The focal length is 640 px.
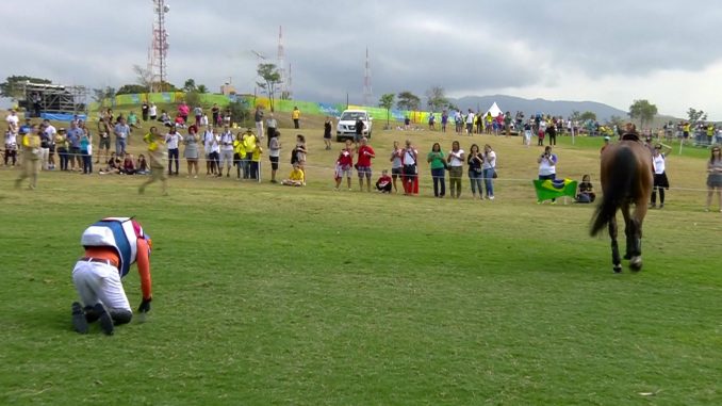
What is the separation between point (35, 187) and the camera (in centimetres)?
1816

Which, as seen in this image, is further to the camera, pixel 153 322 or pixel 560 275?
pixel 560 275

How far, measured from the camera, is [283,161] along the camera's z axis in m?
34.3

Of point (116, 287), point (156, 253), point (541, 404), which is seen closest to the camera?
point (541, 404)

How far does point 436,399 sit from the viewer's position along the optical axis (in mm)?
4559

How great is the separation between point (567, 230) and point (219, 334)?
9.62 meters

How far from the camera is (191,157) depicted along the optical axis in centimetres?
2550

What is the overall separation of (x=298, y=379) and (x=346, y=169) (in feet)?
61.4

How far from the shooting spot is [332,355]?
5.38 m

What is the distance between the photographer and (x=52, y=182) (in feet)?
66.7

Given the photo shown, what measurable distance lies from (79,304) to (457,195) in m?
17.5

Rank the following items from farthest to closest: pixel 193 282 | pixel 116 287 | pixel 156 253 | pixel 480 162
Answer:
pixel 480 162, pixel 156 253, pixel 193 282, pixel 116 287

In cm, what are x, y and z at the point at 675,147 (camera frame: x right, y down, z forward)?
(2276, -401, 4625)

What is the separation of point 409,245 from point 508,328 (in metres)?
4.60

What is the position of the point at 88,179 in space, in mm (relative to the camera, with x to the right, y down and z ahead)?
(-9615, -828, 22594)

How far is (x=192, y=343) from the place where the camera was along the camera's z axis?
220 inches

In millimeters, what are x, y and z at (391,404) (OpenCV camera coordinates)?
(212, 1403, 4457)

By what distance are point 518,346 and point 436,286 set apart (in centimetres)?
227

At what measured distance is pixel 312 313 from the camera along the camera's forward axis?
21.5 feet

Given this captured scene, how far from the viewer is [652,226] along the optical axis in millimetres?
14742

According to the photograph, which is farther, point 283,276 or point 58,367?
point 283,276

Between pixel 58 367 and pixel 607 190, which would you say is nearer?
pixel 58 367

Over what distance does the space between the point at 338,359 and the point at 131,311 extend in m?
2.23
